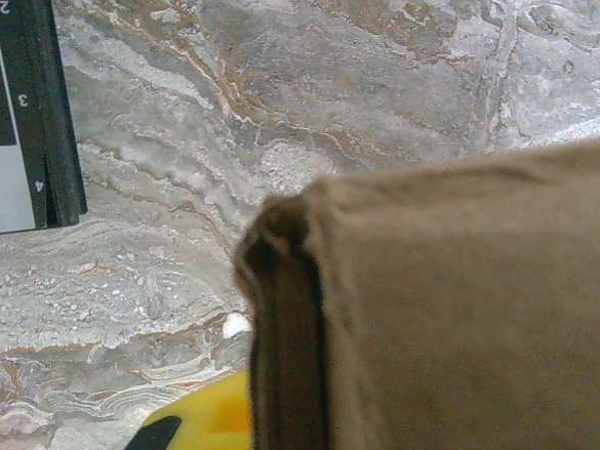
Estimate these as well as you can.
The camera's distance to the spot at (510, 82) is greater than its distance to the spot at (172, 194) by 87 mm.
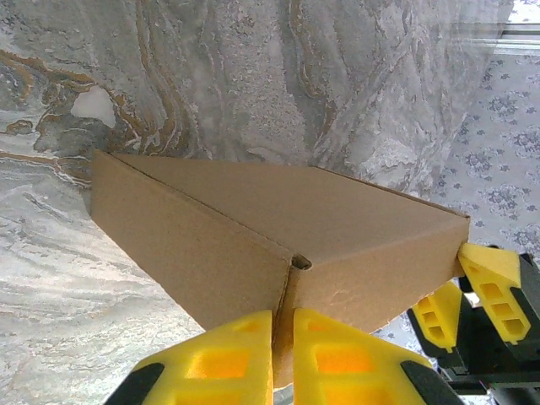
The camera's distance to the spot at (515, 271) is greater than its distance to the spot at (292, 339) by 116 mm.
